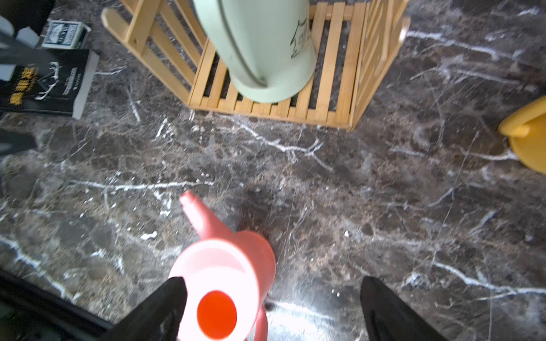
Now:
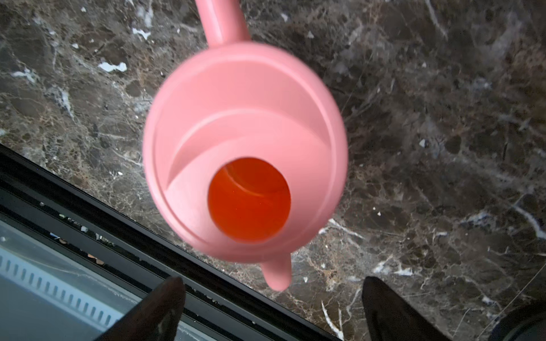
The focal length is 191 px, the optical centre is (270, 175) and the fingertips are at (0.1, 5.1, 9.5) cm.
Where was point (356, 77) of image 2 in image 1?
[290, 205]
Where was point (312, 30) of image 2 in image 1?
[258, 187]
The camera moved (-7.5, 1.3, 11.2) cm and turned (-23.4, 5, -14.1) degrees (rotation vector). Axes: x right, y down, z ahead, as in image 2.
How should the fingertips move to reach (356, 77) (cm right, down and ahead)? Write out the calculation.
In image 1: (290, 205)
Lens distortion: small
Corrected for the turn = (290, 205) rotated by (23.4, -5, 14.1) degrees = (275, 129)
Shift in x = 275 - 356 = -81 px
Pixels from centre = 275 - 270 = 5 px
Depth = (focal length * move right - pixels from centre * move ahead) / shift = (191 * (-7.5) - 5 * 11.2) / (-81) = (-1432.5 - 56) / (-81) = -1488.5 / (-81) = 18.4 cm
Right of the camera ~ 8.3 cm
Down from the camera ~ -8.8 cm
From the fingertips = (right, down, depth) - fingertips = (8.3, -8.8, 18.4) - (0.1, 5.1, 9.5) = (8.2, -13.9, 8.9) cm
Between the fingers? no
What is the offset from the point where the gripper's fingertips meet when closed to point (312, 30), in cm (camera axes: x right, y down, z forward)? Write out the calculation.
In image 1: (258, 187)
Lens distortion: small, but non-square pixels can throw off triangulation
Depth by eye ~ 18.1 cm
Right of the camera ~ 3.9 cm
Down from the camera ~ -12.8 cm
From the fingertips = (right, down, depth) - fingertips = (3.9, -12.8, 18.1) - (0.1, 5.1, 9.5) = (3.8, -17.9, 8.6) cm
Between the fingers? no
